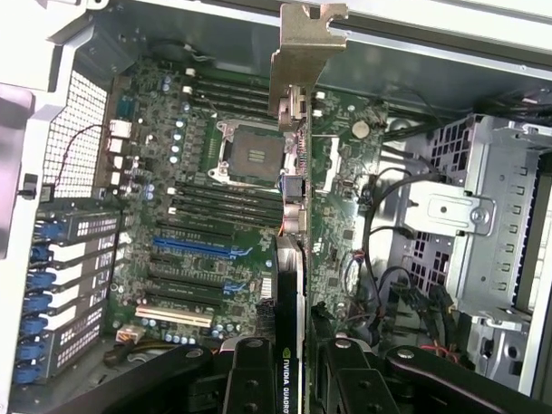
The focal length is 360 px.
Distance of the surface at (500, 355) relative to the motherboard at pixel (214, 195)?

32.7cm

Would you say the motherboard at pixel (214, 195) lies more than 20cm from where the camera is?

yes

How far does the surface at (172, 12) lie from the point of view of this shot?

27.4cm

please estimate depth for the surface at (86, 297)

36.0cm

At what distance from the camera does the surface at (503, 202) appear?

34.2cm

